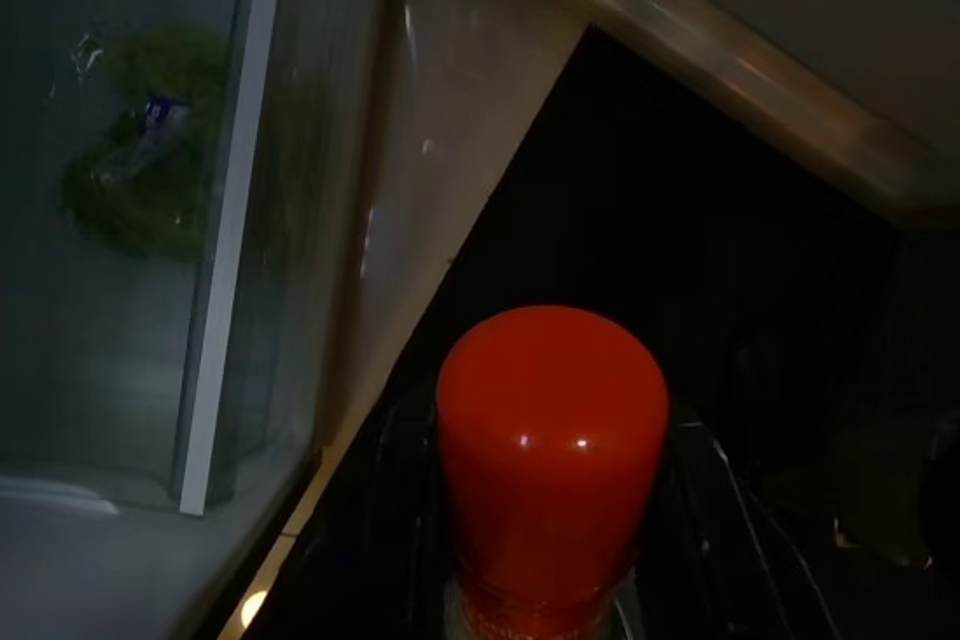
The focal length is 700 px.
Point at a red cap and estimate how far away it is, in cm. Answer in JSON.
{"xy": [549, 396], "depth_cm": 7.3}
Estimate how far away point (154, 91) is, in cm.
44.1
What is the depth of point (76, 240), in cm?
45.1
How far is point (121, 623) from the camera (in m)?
0.246
